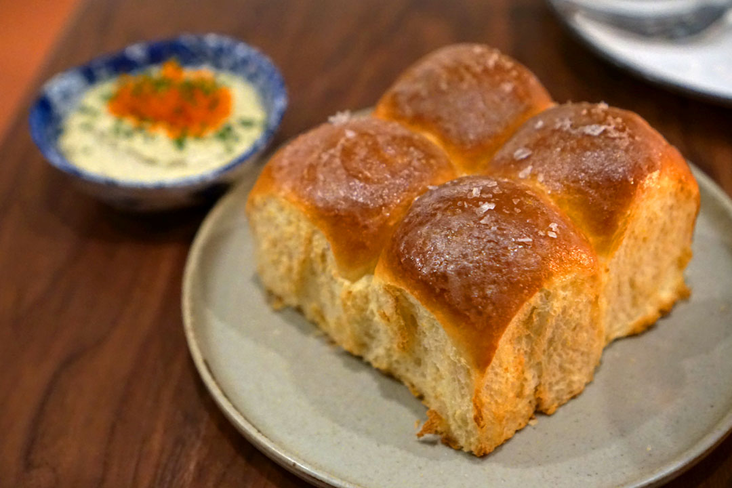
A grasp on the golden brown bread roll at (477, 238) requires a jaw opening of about 11.9 centimetres.
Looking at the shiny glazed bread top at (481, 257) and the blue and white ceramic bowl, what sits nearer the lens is the shiny glazed bread top.
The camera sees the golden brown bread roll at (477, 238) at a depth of 26.7 centimetres.
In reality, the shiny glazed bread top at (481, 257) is 5.7 centimetres wide.
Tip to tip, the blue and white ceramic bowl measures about 10.5 centimetres.
